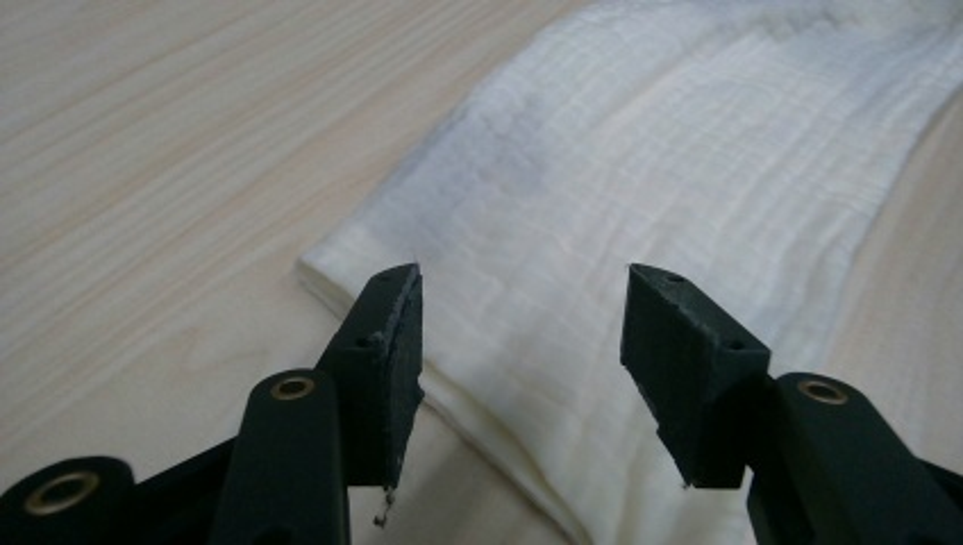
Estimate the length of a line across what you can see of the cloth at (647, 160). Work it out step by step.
Physical size ≈ 15.5 cm
Endpoints: (529, 48), (831, 335)
Apparent size = √((831 - 529)² + (335 - 48)²) = 417 px
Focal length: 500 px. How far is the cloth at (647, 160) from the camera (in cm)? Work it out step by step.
Depth = focal length · physical size / apparent size = 500 · 15.5 / 417 = 18.6 cm
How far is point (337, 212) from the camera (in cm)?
17.0
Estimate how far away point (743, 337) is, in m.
0.07
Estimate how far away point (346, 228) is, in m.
0.17
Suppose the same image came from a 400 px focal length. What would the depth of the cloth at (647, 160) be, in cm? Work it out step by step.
Depth = focal length · physical size / apparent size = 400 · 15.5 / 417 = 14.9 cm
